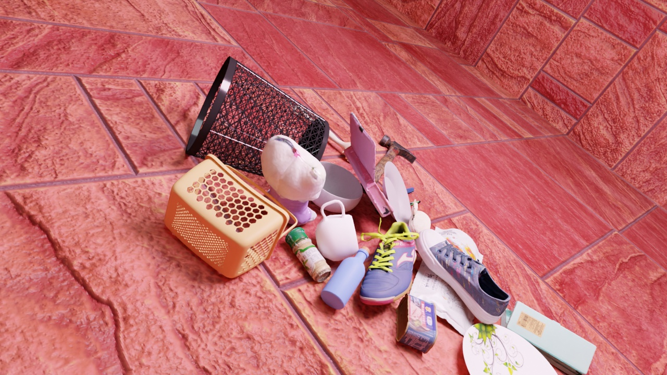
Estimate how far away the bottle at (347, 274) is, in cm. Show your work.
Opposite edges: (367, 247), (328, 305)
Physical size ~ 12.6 cm
Apparent size = sqrt((367 - 328)**2 + (305 - 247)**2) = 70 px
Focal length ~ 480 px
Depth = focal length * physical size / apparent size = 480 * 12.6 / 70 = 86.4 cm
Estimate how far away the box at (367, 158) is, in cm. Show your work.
Opposite edges: (350, 113), (386, 216)
Physical size ~ 24.5 cm
Apparent size = sqrt((386 - 350)**2 + (216 - 113)**2) = 109 px
Depth = focal length * physical size / apparent size = 480 * 24.5 / 109 = 107.9 cm
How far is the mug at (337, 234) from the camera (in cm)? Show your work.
Opposite edges: (329, 200), (340, 260)
Physical size ~ 11.8 cm
Apparent size = sqrt((340 - 329)**2 + (260 - 200)**2) = 61 px
Depth = focal length * physical size / apparent size = 480 * 11.8 / 61 = 92.9 cm
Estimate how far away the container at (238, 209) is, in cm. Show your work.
Opposite edges: (178, 179), (269, 257)
Physical size ~ 20.7 cm
Apparent size = sqrt((269 - 178)**2 + (257 - 179)**2) = 120 px
Depth = focal length * physical size / apparent size = 480 * 20.7 / 120 = 82.8 cm
